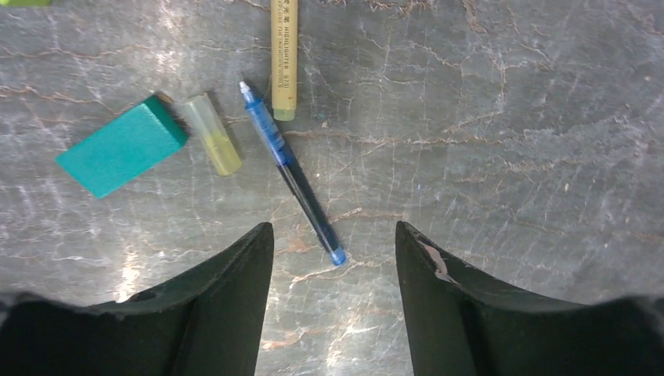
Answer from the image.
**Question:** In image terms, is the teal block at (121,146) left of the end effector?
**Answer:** Yes

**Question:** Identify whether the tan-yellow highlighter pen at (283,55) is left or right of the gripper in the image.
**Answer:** Left

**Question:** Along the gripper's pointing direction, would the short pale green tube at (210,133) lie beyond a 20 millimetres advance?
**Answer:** Yes

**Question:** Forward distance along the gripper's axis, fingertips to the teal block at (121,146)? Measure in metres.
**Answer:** 0.029 metres

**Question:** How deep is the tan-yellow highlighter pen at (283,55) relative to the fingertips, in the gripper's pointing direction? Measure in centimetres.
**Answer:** 5.6 centimetres

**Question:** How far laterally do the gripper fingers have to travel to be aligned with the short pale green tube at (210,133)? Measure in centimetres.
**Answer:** Left 5.7 centimetres

